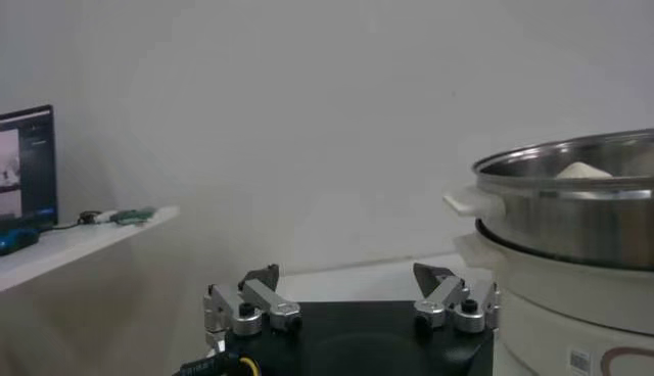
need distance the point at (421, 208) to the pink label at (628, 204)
I don't see any pink label in this image.
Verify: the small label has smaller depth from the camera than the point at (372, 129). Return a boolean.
true
